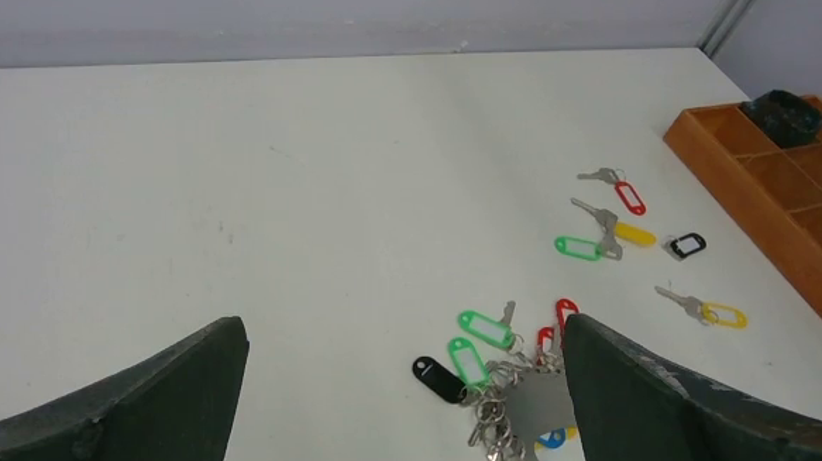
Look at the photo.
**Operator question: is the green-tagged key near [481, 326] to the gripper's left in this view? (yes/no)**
No.

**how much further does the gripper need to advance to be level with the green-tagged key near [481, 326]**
0.171 m.

